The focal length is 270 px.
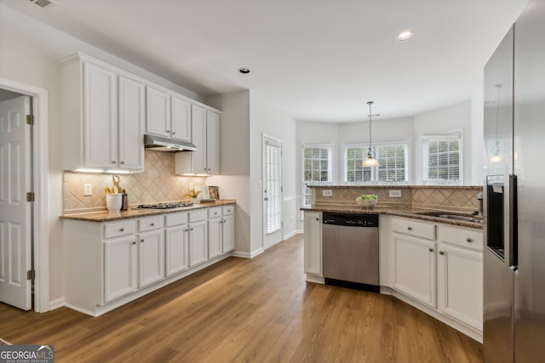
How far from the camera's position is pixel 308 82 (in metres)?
4.14

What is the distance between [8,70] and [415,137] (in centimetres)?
690

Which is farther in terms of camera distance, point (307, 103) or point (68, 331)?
point (307, 103)

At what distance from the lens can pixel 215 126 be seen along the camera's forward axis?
453 centimetres

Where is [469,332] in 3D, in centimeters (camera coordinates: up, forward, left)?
(-120, 215, -157)

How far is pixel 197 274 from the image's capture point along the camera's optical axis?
145 inches

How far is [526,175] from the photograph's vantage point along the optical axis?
1093 mm

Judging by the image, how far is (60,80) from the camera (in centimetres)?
273

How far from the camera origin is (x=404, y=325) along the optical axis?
235 cm

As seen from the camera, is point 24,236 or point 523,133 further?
point 24,236

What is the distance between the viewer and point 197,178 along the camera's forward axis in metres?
4.58

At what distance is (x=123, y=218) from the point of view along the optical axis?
266cm

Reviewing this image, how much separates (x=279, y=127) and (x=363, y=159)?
2495mm

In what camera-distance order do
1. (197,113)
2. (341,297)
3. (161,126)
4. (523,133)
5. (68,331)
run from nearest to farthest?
(523,133)
(68,331)
(341,297)
(161,126)
(197,113)

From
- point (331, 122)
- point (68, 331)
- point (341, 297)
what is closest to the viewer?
point (68, 331)

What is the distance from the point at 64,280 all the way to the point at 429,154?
6716mm

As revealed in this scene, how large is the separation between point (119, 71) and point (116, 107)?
39 centimetres

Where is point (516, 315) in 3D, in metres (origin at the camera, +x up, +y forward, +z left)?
(-0.59, 1.19, -1.07)

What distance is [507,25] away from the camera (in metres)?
2.59

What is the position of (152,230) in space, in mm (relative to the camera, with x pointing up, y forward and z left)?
(-547, 3002, 1325)

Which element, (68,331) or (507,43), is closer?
(507,43)

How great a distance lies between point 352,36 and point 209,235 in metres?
3.07

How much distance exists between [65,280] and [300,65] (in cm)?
360
